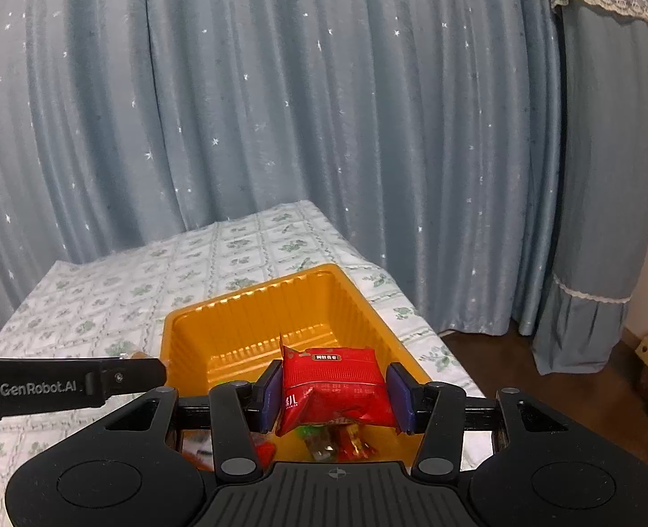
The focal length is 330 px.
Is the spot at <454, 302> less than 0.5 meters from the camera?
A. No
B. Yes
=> A. No
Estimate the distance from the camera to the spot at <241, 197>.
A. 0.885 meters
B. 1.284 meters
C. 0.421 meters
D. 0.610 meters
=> A. 0.885 meters
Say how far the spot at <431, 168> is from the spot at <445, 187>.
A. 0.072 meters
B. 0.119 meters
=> B. 0.119 meters
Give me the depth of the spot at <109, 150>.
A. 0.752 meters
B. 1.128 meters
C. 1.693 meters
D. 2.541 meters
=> A. 0.752 meters
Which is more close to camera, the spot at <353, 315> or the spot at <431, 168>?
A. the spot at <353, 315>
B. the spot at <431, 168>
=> A. the spot at <353, 315>
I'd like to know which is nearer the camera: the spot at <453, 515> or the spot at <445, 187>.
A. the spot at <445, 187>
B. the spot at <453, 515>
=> B. the spot at <453, 515>
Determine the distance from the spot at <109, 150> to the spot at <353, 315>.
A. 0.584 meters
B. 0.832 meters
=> B. 0.832 meters
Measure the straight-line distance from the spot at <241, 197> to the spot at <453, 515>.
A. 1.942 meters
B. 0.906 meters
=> B. 0.906 meters
